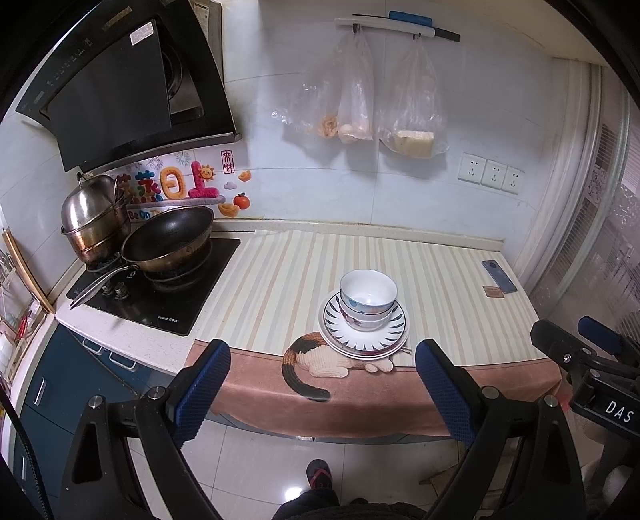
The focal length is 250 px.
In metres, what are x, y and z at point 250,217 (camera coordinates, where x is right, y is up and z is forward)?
(-0.253, 0.194, 0.832)

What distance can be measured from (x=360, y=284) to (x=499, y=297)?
0.47 metres

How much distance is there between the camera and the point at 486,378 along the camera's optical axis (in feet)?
1.39

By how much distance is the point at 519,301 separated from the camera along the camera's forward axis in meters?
0.59

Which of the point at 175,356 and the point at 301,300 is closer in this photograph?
the point at 175,356

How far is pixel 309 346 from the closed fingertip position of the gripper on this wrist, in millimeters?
398

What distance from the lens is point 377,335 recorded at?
50.1 cm

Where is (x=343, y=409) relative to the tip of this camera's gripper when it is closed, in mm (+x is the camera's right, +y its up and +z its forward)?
(43, -229, 290)

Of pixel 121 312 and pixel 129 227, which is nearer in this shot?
pixel 121 312

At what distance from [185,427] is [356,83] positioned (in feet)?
2.10

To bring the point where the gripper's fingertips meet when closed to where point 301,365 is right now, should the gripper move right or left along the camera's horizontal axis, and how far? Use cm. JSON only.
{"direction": "left", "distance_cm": 4.0}

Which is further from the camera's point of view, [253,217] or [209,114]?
[253,217]

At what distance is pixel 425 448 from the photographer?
35.14 inches

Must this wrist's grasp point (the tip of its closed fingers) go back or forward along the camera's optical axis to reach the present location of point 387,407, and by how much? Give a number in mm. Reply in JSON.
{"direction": "forward", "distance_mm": 280}

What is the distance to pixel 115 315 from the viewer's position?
1.744 ft

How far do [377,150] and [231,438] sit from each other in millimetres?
1346

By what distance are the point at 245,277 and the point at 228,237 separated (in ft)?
0.76

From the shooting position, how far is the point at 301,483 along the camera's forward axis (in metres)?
0.79

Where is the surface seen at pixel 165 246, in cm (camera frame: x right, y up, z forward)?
(-50.6, 8.4, 68.1)

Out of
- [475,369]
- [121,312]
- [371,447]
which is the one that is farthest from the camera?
[371,447]

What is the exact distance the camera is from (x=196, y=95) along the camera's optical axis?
1.509ft

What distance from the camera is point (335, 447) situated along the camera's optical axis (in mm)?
938

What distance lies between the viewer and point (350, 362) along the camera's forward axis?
1.574 ft

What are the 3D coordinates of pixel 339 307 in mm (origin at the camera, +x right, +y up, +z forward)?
(37, -73, 498)

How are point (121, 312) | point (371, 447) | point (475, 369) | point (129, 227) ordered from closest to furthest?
1. point (475, 369)
2. point (121, 312)
3. point (129, 227)
4. point (371, 447)

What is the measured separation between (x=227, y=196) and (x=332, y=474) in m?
1.23

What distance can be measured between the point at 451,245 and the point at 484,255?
0.465 ft
